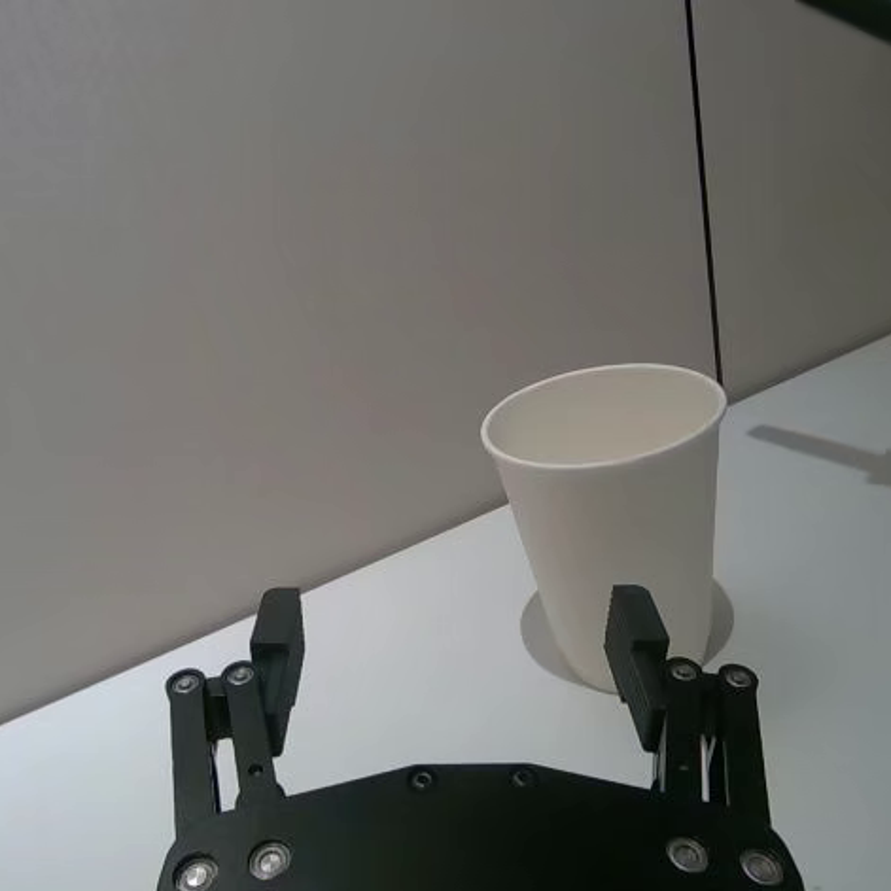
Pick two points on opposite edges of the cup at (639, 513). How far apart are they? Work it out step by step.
Real span ≈ 7.3 cm
Edge pixels: (525, 555), (716, 486)
Apparent span = sqrt((716 - 525)^2 + (555 - 486)^2) = 203 px
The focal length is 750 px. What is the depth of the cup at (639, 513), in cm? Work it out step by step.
Distance = focal length * real span / apparent span = 750 * 7.3 / 203 = 27.0 cm
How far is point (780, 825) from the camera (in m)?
0.23
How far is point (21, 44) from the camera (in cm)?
29.6
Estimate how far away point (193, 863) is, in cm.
10.7
